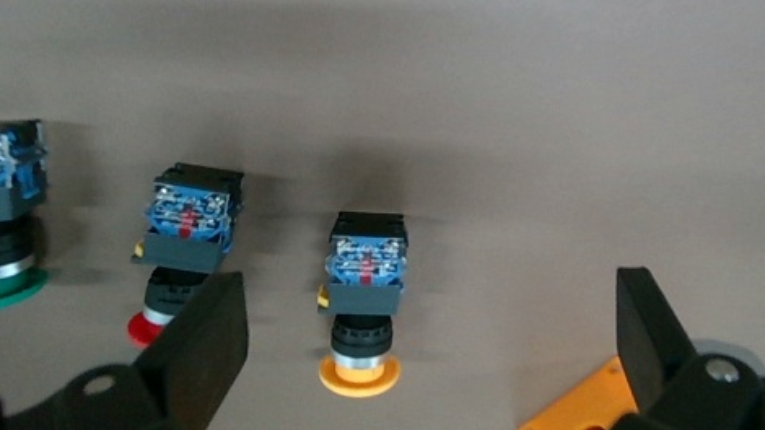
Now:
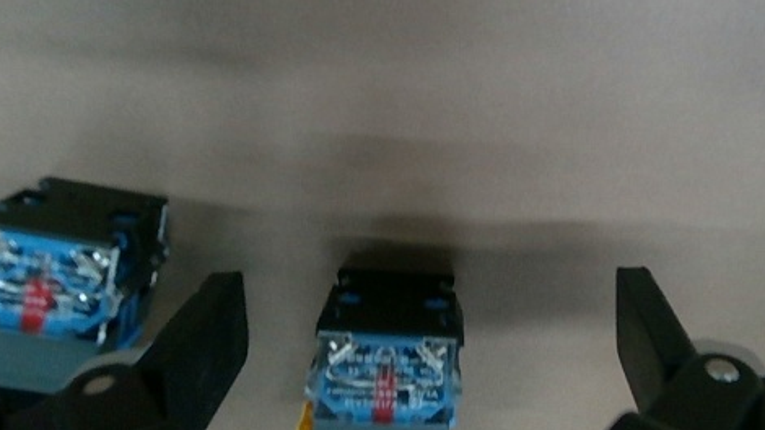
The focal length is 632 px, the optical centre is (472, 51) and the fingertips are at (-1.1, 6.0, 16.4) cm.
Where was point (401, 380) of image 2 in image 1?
[375, 261]
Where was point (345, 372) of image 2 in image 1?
[346, 257]
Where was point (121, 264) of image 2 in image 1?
[229, 203]
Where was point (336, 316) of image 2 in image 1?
[340, 229]
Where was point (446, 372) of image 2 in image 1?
[399, 256]
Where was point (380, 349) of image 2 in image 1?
[364, 244]
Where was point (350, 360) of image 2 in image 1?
[349, 250]
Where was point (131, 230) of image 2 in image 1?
[230, 188]
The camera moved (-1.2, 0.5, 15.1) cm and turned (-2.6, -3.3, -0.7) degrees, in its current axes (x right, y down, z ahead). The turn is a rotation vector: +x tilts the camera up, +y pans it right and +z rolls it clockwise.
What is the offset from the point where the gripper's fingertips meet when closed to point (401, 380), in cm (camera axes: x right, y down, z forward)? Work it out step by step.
Same point in image 1: (375, 261)
Lens distortion: small
Without the rotation = (375, 261) rotated by (2.6, 3.3, 0.7) degrees = (411, 227)
Parallax in y = 227 - 380 = -153 px
Pixels from centre = 227 - 51 = 176 px
Depth = (focal length * move down - pixels from centre * move ahead) / parallax = (632 * 0.5 - 176 * 15.1) / (-153) = (316 - 2657.6) / (-153) = -2341.6 / (-153) = 15.3 cm
Right of the camera = (x - centre x) * depth / focal length = (401 - 472) * 15.3 / 632 = -1.7 cm
Down from the camera = (y - centre y) * depth / focal length = (380 - 51) * 15.3 / 632 = 8.0 cm
Offset = (right, down, depth) - fingertips = (-1.7, 8.0, 15.3) - (-1.1, 6.0, 16.4) = (-0.6, 2.0, -1.1) cm
If I closed now, would that point be between the fingertips? no
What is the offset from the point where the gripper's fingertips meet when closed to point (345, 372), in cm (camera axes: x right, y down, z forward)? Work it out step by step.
Same point in image 1: (346, 257)
Lens distortion: small
Without the rotation = (346, 257) rotated by (2.6, 3.3, 0.7) degrees = (383, 223)
Parallax in y = 223 - 372 = -149 px
Pixels from centre = 223 - 51 = 172 px
Depth = (focal length * move down - pixels from centre * move ahead) / parallax = (632 * 0.5 - 172 * 15.1) / (-149) = (316 - 2597.2) / (-149) = -2281.2 / (-149) = 15.3 cm
Right of the camera = (x - centre x) * depth / focal length = (345 - 472) * 15.3 / 632 = -3.1 cm
Down from the camera = (y - centre y) * depth / focal length = (372 - 51) * 15.3 / 632 = 7.8 cm
Offset = (right, down, depth) - fingertips = (-3.1, 7.8, 15.3) - (-1.1, 6.0, 16.4) = (-2.0, 1.8, -1.1) cm
If I closed now, would that point be between the fingertips? maybe
